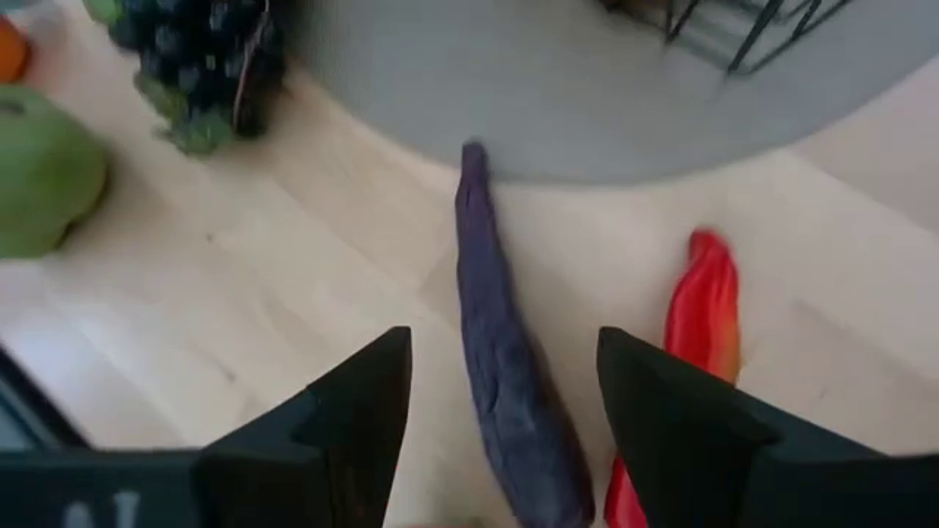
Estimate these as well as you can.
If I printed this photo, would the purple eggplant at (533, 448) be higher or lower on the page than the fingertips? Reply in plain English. The purple eggplant at (533, 448) is lower in the photo.
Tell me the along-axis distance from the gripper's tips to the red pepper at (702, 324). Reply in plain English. 5.6 centimetres along the approach axis.
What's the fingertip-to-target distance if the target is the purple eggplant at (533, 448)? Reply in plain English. roughly 8.7 centimetres
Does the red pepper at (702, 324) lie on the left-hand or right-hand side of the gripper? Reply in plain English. Hmm, right.
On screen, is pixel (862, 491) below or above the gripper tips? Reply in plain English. In the shot, pixel (862, 491) is below the gripper tips.
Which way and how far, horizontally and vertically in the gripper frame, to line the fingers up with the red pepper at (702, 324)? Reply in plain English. It's 7.3 centimetres right and 2.4 centimetres down in the gripper's frame.
